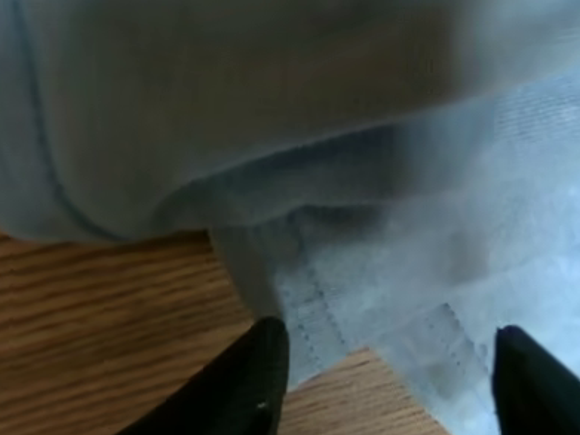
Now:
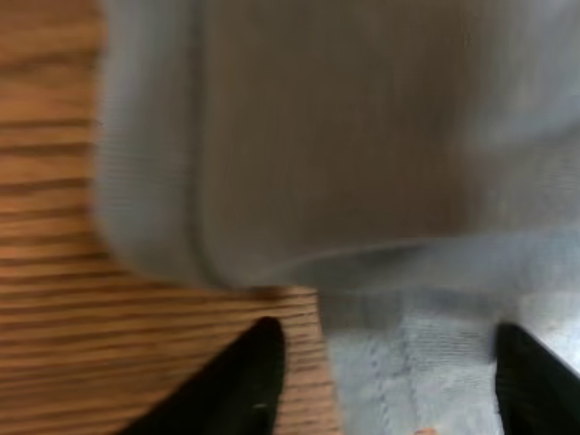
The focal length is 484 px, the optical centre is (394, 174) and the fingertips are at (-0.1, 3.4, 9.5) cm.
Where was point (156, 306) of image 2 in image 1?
[76, 281]
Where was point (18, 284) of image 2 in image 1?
out of view
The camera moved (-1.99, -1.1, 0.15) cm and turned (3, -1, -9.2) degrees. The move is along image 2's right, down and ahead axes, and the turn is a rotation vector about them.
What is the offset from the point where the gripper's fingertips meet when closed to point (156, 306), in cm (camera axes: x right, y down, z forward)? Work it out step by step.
In image 1: (76, 281)
Lens distortion: small
Corrected for the turn = (76, 281) rotated by (-3, 1, 9.2) degrees = (70, 255)
Disparity in x = 70 − 156 = -86 px
Pixels from centre = 70 − 394 = -324 px
Depth = (focal length × move right − pixels from centre × move ahead) ÷ disparity = (484 × (-1.99) − (-324) × 0.15) ÷ (-86) = (-963.16 − (-48.6)) ÷ (-86) = -914.56 ÷ (-86) = 10.6 cm
Right of the camera = (x − centre x) × depth ÷ focal length = (156 − 394) × 10.6 ÷ 484 = -5.2 cm
Down from the camera = (y − centre y) × depth ÷ focal length = (306 − 174) × 10.6 ÷ 484 = 2.9 cm
Offset = (right, down, depth) − fingertips = (-5.2, 2.9, 10.6) − (-0.1, 3.4, 9.5) = (-5.1, -0.5, 1.1) cm
If I closed now, would that point be between the fingertips? no
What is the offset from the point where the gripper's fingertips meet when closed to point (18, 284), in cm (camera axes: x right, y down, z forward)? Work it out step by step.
In image 1: out of view, so can't triangulate
Depth ≈ 10.0 cm
Right of the camera = (x − centre x) × depth ÷ focal length = (18 − 394) × 10.0 ÷ 484 = -7.8 cm
Down from the camera = (y − centre y) × depth ÷ focal length = (284 − 174) × 10.0 ÷ 484 = 2.3 cm
Offset = (right, down, depth) − fingertips = (-7.8, 2.3, 10.0) − (-0.1, 3.4, 9.5) = (-7.7, -1.1, 0.5) cm
If I closed now, would that point be between the fingertips? no
